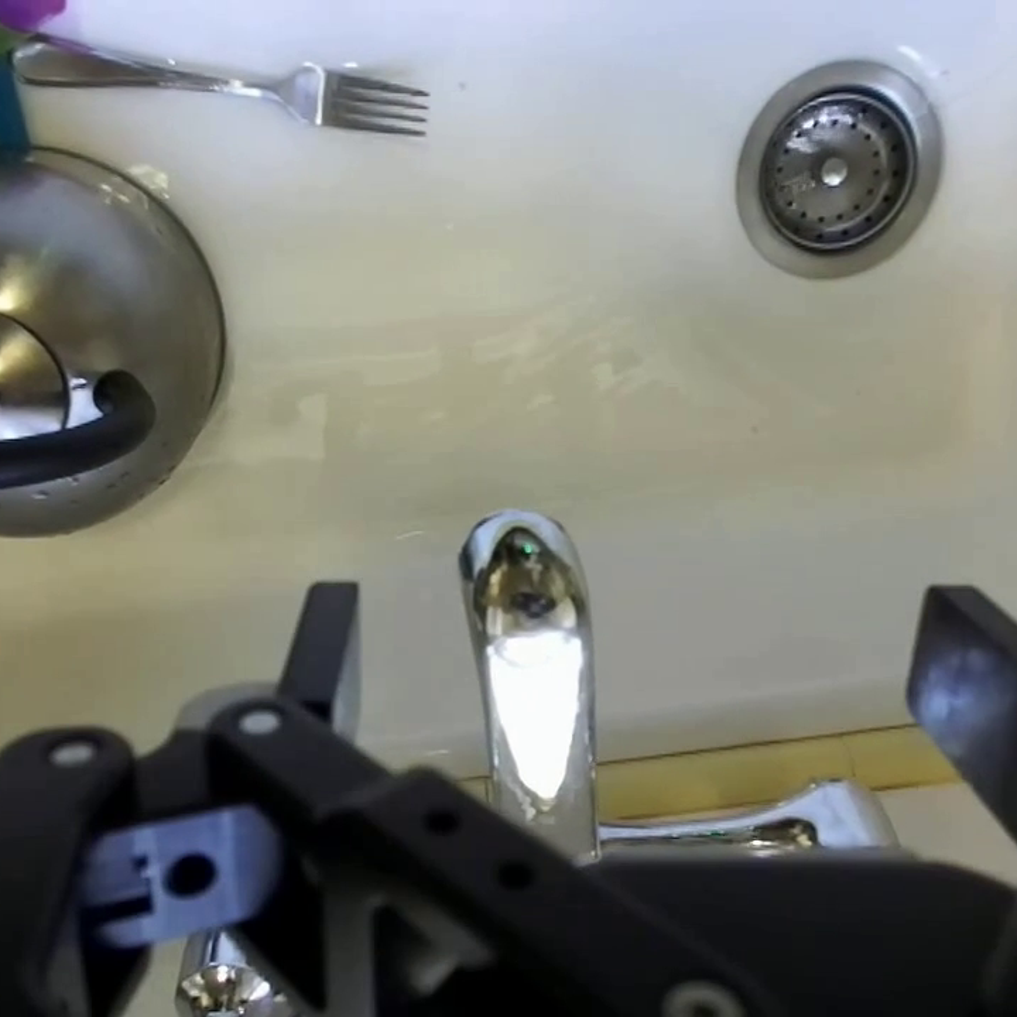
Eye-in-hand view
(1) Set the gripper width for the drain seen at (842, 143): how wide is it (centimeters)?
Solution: Roughly 10.8cm.
